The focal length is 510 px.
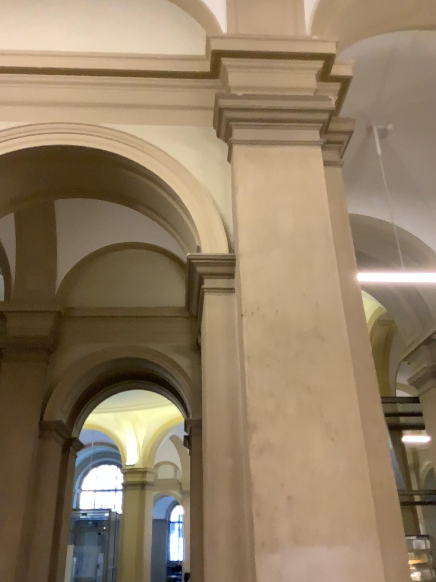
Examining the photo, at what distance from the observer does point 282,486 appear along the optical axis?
224 centimetres

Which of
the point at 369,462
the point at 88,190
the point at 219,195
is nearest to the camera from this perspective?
the point at 369,462

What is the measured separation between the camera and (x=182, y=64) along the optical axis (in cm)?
350

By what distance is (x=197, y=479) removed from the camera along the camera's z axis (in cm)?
252

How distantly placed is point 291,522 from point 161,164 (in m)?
2.19

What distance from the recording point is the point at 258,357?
2.50m

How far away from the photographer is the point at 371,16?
164 inches

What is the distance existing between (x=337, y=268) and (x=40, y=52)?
250 centimetres

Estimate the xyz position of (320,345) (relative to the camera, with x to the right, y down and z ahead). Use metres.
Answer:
(0.52, 0.27, 2.56)

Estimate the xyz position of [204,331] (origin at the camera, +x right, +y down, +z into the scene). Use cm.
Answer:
(-7, 22, 281)

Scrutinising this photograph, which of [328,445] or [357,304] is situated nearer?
[328,445]

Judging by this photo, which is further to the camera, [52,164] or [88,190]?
[88,190]

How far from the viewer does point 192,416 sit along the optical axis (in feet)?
8.60

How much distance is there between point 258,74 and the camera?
132 inches

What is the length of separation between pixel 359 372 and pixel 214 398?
77 cm

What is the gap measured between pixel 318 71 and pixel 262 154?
90 centimetres

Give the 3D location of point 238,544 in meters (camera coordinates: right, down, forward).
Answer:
(0.09, 1.11, 2.25)

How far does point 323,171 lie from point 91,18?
2.20m

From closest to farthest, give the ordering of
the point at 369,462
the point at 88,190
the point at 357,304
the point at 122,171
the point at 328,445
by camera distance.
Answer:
1. the point at 328,445
2. the point at 369,462
3. the point at 357,304
4. the point at 122,171
5. the point at 88,190

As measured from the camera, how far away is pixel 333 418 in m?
2.40

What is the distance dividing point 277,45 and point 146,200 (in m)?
1.35

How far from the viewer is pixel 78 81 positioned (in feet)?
11.3

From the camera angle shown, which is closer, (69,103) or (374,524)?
(374,524)
